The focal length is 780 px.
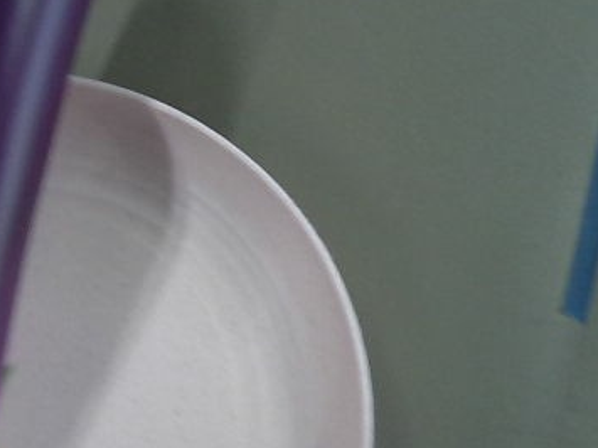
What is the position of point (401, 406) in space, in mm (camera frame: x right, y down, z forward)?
(35, 63, 269)

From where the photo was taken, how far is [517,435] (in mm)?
271

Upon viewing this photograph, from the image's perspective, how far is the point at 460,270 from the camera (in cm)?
28.2

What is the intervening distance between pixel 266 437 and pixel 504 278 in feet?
0.34

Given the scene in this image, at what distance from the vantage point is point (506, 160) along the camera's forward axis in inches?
11.59

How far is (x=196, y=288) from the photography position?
0.864 ft

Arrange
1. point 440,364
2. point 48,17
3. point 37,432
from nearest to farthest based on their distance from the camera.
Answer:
point 48,17
point 37,432
point 440,364

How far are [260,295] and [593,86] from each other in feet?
0.51

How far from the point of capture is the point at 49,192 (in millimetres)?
266

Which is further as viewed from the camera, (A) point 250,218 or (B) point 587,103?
(B) point 587,103

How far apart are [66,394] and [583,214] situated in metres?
0.19

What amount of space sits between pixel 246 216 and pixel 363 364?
61 millimetres

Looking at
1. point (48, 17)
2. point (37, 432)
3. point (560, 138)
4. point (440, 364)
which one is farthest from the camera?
point (560, 138)

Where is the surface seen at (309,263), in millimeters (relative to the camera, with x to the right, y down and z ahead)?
(3, 13, 249)

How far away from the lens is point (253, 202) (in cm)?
25.5

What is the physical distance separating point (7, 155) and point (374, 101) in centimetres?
14.3

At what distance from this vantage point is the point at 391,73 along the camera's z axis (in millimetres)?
297

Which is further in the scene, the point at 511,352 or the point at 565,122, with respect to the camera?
the point at 565,122

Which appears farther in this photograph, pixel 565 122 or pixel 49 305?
pixel 565 122

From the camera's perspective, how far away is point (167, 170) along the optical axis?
0.26 m

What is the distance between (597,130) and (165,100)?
0.533 feet

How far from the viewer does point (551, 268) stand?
287mm

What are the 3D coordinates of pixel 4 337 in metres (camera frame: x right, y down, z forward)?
(-0.080, 0.031, 0.209)
